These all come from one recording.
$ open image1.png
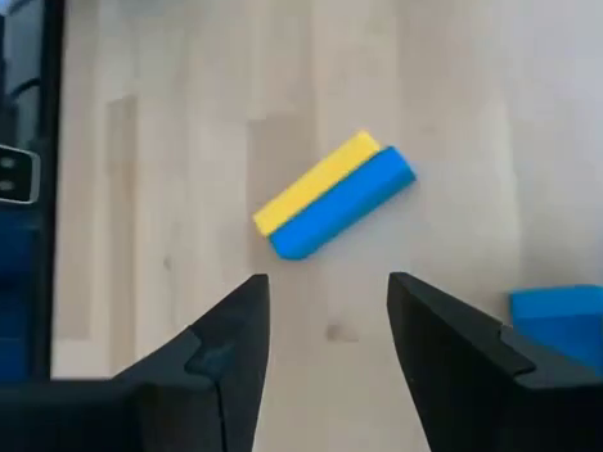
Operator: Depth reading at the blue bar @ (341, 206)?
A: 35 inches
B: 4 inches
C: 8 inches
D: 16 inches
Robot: C: 8 inches
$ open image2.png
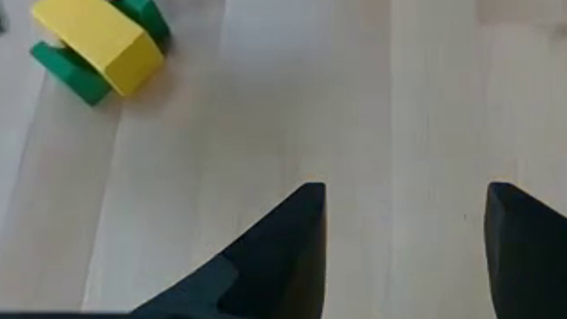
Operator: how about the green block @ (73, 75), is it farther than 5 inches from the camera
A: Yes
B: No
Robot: A: Yes
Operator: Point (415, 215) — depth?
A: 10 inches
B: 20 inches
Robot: A: 10 inches
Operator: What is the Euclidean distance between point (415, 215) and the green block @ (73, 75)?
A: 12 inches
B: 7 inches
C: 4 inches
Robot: B: 7 inches
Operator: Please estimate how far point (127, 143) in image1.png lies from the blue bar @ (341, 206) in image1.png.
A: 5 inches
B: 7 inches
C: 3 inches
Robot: B: 7 inches
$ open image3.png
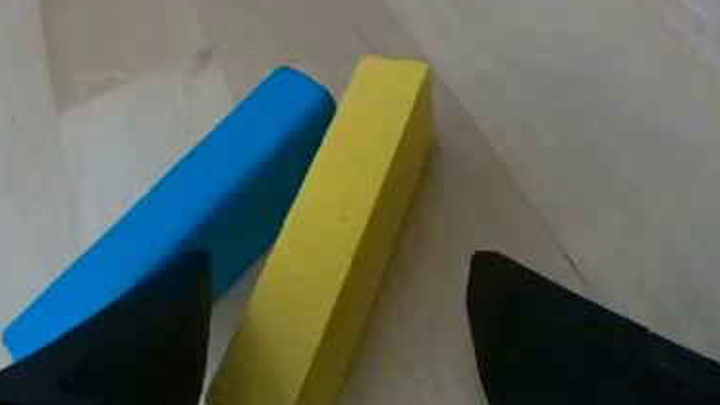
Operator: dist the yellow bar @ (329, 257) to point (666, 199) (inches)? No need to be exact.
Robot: 3 inches
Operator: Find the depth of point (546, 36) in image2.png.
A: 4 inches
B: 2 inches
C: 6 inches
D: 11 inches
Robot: D: 11 inches
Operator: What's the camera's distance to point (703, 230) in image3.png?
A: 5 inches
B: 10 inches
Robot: A: 5 inches
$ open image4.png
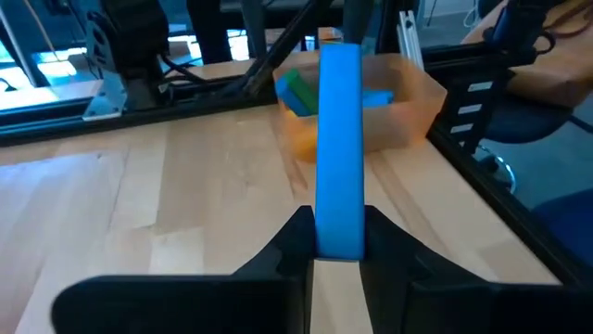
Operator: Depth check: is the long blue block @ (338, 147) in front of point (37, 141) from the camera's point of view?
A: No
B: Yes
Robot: B: Yes
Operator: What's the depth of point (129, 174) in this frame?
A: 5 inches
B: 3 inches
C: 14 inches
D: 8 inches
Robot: C: 14 inches
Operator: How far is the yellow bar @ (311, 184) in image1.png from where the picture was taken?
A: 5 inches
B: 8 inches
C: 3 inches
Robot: B: 8 inches
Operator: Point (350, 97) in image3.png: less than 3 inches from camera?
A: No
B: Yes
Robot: A: No
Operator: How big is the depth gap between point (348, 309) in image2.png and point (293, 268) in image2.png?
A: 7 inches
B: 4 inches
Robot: A: 7 inches
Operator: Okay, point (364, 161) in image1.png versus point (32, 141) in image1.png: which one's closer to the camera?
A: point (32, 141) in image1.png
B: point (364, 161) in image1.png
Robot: B: point (364, 161) in image1.png
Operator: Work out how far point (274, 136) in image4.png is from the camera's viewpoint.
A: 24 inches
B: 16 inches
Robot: B: 16 inches
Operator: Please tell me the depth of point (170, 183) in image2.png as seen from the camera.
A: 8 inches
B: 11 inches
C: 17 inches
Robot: B: 11 inches
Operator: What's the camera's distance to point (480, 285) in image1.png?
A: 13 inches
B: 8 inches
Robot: B: 8 inches
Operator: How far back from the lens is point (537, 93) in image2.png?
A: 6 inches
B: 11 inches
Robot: B: 11 inches
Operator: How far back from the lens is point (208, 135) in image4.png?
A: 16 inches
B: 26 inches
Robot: A: 16 inches
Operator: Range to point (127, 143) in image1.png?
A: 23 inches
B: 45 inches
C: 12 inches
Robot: C: 12 inches
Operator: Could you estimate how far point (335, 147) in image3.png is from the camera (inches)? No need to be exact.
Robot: 4 inches
